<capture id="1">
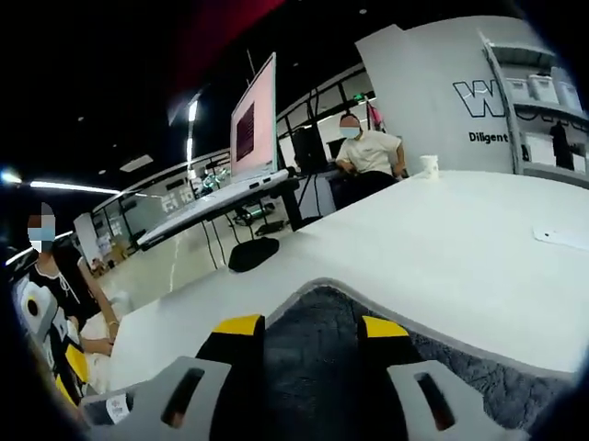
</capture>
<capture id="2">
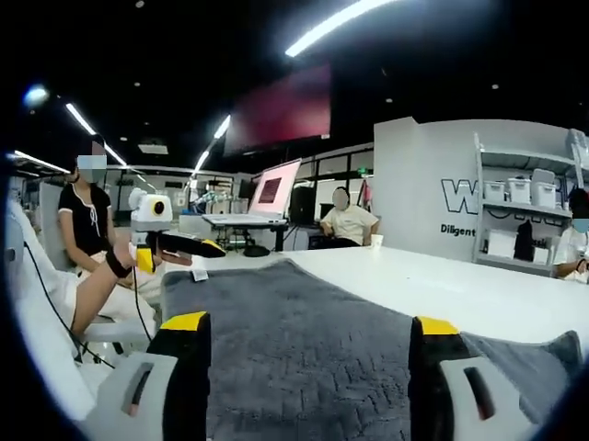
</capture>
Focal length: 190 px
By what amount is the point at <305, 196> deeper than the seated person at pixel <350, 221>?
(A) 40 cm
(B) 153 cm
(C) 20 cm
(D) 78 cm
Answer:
D
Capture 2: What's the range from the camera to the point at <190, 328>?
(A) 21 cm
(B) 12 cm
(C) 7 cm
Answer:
C
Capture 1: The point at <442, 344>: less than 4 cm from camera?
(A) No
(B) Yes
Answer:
A
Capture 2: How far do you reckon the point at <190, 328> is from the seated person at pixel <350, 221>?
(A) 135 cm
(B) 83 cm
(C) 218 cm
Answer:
C
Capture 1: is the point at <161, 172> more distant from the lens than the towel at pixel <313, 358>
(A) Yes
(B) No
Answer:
A
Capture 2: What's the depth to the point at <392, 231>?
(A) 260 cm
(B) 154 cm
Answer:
A
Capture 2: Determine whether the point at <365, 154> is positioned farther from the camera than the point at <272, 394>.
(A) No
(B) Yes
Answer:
B
